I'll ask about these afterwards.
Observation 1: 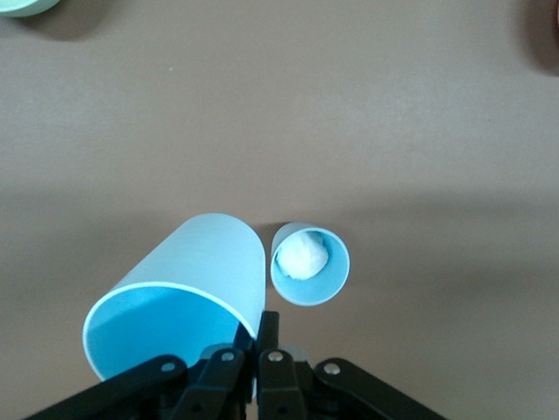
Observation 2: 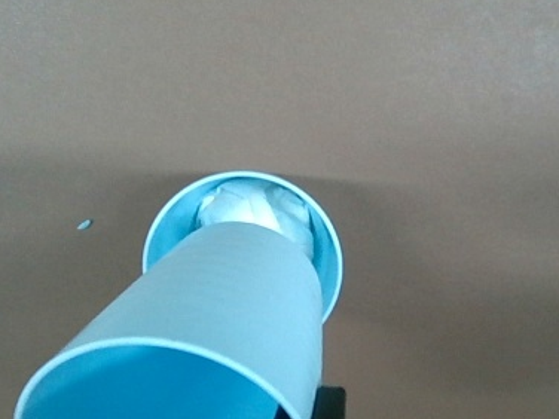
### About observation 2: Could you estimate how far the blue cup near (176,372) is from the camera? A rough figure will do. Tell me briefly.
I'd estimate 196 mm.

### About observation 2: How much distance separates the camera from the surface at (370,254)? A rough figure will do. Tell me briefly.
Its depth is about 306 mm.

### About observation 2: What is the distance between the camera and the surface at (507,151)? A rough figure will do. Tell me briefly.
Its depth is about 293 mm.

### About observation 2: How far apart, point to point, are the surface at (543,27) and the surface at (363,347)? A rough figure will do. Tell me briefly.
Straight line: 194 mm.

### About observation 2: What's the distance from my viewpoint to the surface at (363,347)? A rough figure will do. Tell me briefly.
Around 316 mm.

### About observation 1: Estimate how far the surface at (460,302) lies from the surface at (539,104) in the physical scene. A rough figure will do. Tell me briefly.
Around 266 mm, point to point.

